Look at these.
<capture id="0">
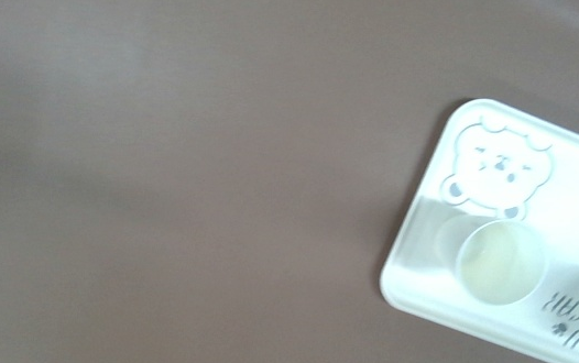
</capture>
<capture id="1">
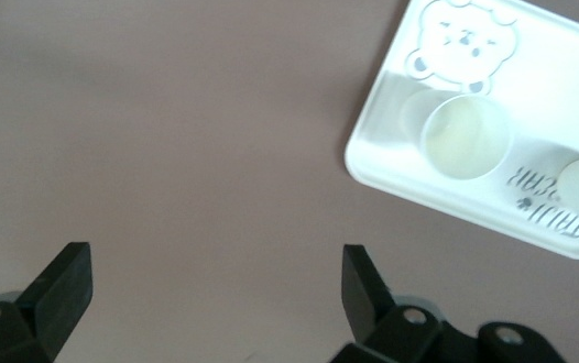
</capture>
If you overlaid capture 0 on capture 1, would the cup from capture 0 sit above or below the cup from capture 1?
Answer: below
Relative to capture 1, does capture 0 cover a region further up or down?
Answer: up
